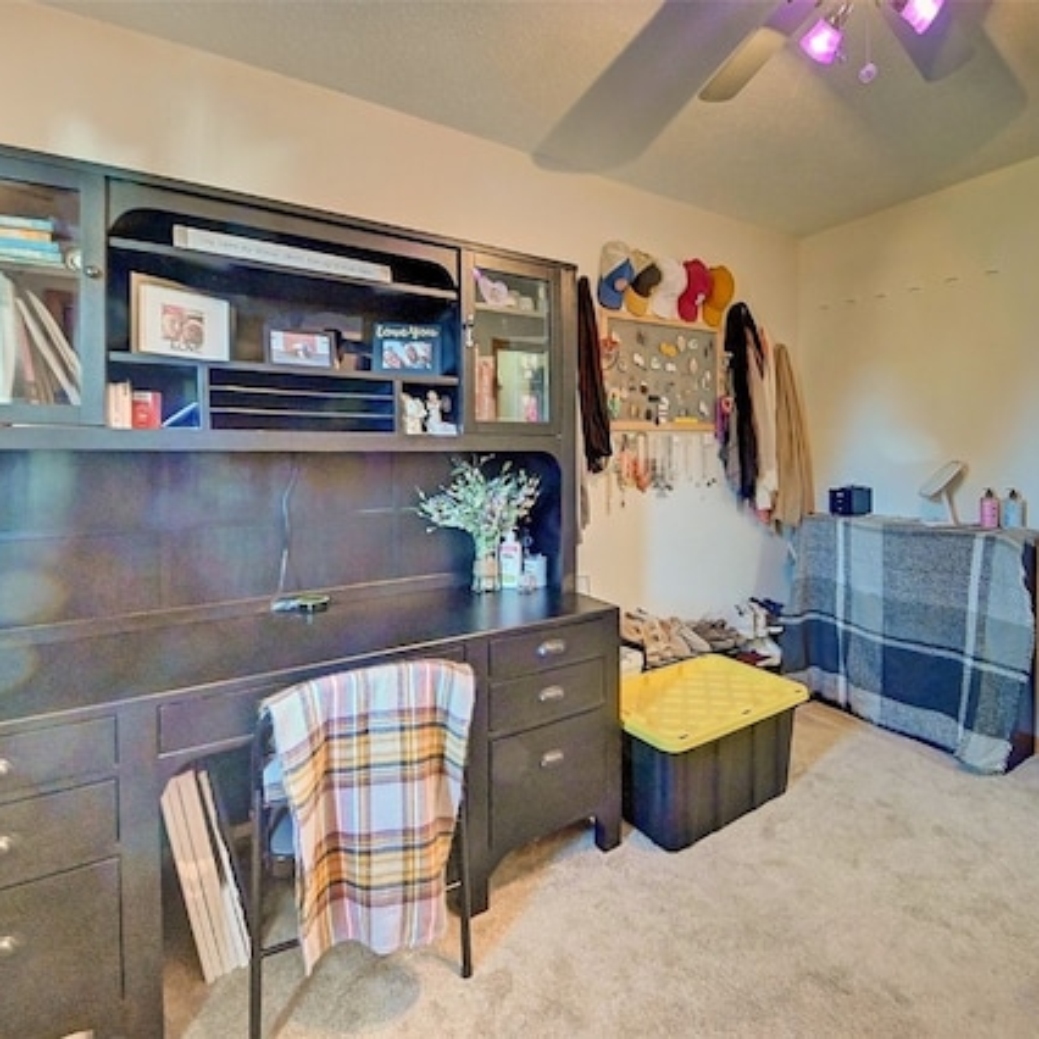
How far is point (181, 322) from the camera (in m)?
1.72
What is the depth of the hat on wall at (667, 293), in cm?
306.2
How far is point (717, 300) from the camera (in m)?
3.25
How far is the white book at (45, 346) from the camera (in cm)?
152.7
